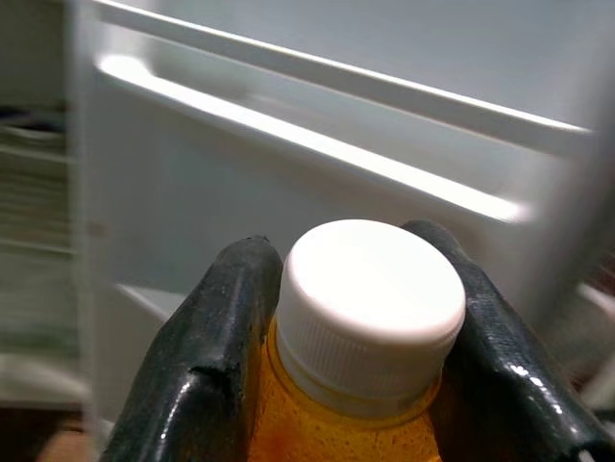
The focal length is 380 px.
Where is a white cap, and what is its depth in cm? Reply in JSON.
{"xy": [370, 313], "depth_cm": 5.6}
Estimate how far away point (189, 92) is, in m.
0.30
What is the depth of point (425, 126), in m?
0.23
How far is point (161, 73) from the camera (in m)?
0.34
